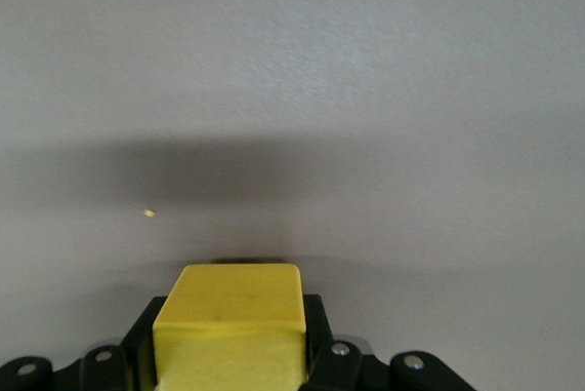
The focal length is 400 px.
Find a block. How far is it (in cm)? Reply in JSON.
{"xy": [228, 343], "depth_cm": 12.7}
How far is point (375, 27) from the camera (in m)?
0.168
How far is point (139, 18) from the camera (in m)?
0.169
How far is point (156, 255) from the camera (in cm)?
18.3
